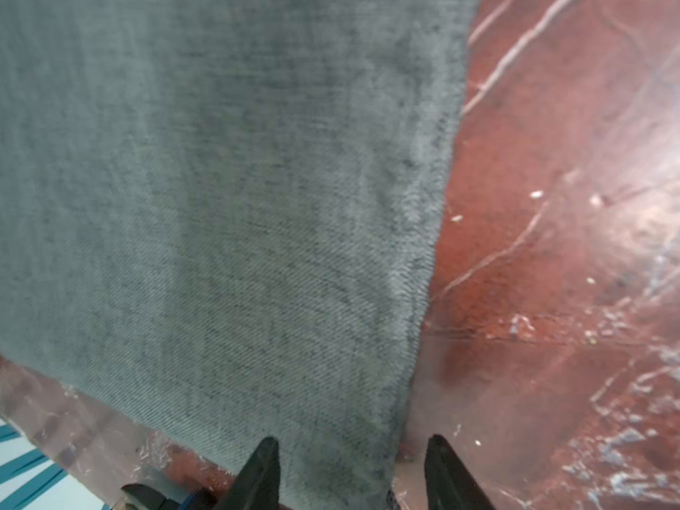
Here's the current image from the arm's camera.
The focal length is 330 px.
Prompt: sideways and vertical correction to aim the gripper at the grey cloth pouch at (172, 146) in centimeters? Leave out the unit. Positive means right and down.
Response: (-5.1, -7.4)

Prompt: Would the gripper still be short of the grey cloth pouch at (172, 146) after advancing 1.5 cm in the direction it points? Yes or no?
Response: Yes

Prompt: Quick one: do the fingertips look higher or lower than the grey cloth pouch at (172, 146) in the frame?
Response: Lower

